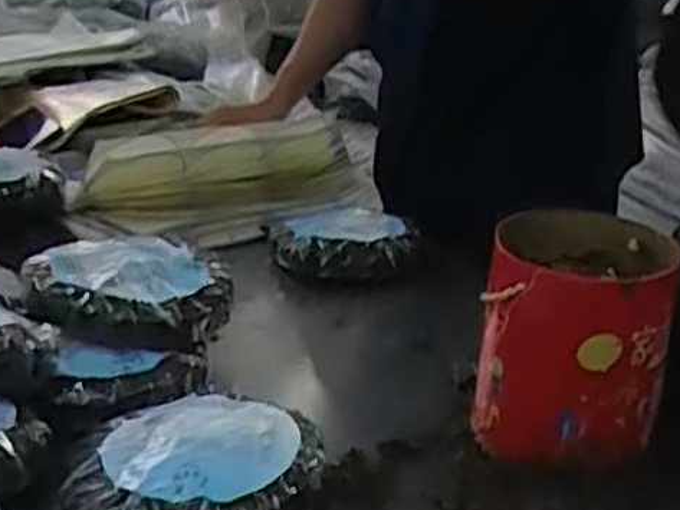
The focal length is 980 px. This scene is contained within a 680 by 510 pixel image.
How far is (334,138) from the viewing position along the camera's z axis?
4.887 feet

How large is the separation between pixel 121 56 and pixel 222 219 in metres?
0.658

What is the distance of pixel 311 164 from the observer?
1462 millimetres

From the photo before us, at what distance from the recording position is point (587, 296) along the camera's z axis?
75.6 cm

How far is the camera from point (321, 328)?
1156mm

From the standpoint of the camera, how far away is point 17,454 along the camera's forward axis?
2.409ft

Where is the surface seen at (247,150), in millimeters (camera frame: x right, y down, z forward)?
(-131, -149, 1392)

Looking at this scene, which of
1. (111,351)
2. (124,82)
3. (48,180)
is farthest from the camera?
(124,82)

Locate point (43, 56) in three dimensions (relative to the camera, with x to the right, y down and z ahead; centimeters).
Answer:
(-51.5, -34.5, 171.3)

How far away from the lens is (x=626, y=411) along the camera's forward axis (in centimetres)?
79.3

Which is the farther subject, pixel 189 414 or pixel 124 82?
pixel 124 82

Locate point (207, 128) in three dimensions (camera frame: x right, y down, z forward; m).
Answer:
(-0.185, -0.177, 1.375)

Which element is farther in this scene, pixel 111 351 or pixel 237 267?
pixel 237 267

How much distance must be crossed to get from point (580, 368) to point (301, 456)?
0.773 feet

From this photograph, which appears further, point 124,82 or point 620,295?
point 124,82

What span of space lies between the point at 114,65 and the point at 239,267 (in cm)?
68.4

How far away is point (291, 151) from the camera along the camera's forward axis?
1449 millimetres

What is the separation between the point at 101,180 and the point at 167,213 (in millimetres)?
101

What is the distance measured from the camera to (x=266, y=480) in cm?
71.8

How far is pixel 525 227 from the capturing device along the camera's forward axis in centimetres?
88.3

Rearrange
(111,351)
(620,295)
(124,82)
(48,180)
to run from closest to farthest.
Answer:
(620,295)
(111,351)
(48,180)
(124,82)

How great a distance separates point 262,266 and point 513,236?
1.600 ft

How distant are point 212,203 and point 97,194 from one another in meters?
0.155
